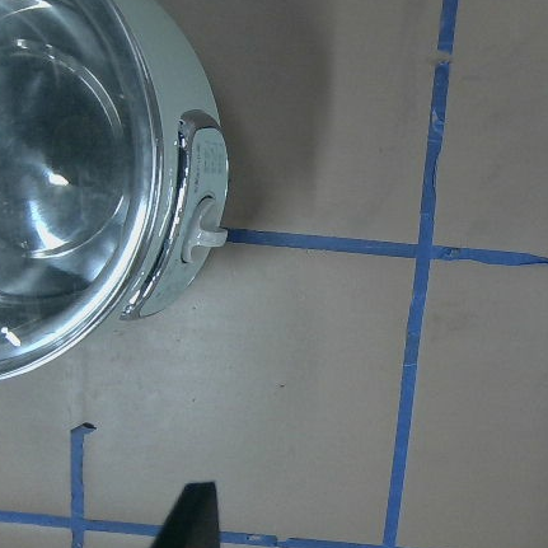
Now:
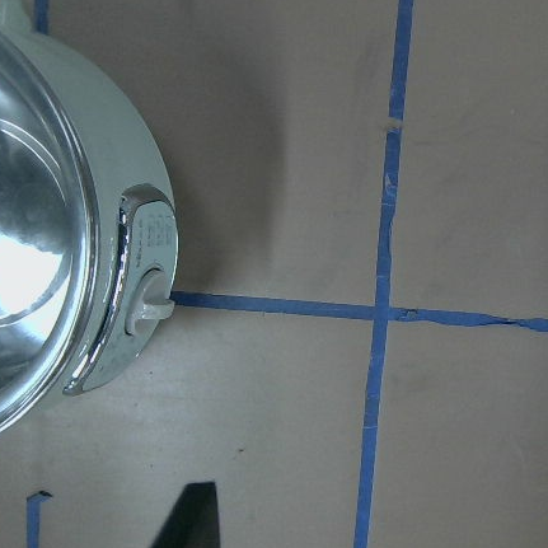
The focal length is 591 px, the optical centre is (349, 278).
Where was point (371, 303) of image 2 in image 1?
[415, 241]
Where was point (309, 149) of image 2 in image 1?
[356, 83]
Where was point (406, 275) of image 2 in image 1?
[450, 213]
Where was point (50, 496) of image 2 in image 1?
[93, 428]
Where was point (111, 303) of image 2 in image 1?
[170, 226]
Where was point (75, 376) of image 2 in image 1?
[132, 302]
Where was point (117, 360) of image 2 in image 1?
[171, 288]
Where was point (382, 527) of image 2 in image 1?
[419, 462]
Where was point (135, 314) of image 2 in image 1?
[191, 241]
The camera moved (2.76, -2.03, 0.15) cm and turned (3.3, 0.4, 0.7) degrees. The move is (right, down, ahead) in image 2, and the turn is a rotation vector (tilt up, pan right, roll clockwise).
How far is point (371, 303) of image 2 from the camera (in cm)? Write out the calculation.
Same point in image 1: (415, 241)
Lens distortion: small
Without the rotation = (415, 241) rotated by (-3.3, -0.4, -0.7) degrees = (410, 274)
Disparity in x = 410 - 371 = 39 px
Pixels from centre = 410 - 349 = 61 px
Depth = (focal length * move right - pixels from centre * move ahead) / disparity = (591 * 2.76 - 61 * 0.15) / 39 = (1631.16 - 9.15) / 39 = 1622.01 / 39 = 41.6 cm
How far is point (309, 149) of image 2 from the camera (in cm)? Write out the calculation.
Same point in image 1: (356, 83)
Lens distortion: small
Without the rotation = (356, 83) rotated by (-3.3, -0.4, -0.7) degrees = (350, 120)
Disparity in x = 350 - 309 = 41 px
Pixels from centre = 350 - 349 = 1 px
Depth = (focal length * move right - pixels from centre * move ahead) / disparity = (591 * 2.76 - 1 * 0.15) / 41 = (1631.16 - 0.15) / 41 = 1631.01 / 41 = 39.8 cm
